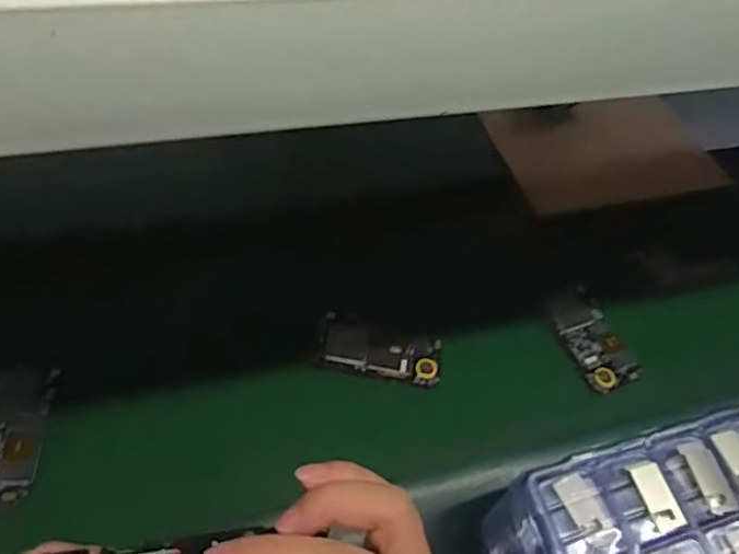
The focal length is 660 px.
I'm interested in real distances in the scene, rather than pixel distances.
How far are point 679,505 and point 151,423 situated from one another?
19.02 inches

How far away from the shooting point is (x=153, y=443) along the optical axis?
661 mm

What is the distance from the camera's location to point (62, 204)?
684 millimetres

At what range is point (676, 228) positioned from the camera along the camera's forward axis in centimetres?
78.2

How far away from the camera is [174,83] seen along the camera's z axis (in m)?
0.203

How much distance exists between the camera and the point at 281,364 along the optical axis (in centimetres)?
68.4

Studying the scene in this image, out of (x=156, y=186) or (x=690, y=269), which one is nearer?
(x=156, y=186)

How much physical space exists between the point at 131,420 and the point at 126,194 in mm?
231

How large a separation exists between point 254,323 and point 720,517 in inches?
17.70

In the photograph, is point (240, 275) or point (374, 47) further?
point (240, 275)

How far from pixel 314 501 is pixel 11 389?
44.0 centimetres

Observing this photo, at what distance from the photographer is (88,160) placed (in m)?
0.680

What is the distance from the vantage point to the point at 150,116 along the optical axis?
0.683ft

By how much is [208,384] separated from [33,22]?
0.539 m

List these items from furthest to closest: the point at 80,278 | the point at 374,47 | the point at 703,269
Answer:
the point at 703,269
the point at 80,278
the point at 374,47

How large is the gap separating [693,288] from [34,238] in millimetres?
743

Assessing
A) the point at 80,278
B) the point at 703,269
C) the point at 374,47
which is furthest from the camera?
the point at 703,269

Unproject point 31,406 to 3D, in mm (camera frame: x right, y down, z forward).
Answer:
(-300, 115, 592)

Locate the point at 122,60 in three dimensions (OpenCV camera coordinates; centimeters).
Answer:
(-7.1, -6.2, 19.2)

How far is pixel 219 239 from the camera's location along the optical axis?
0.693 m

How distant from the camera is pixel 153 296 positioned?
2.244 feet

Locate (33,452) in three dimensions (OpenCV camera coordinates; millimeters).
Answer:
(-286, 150, 569)
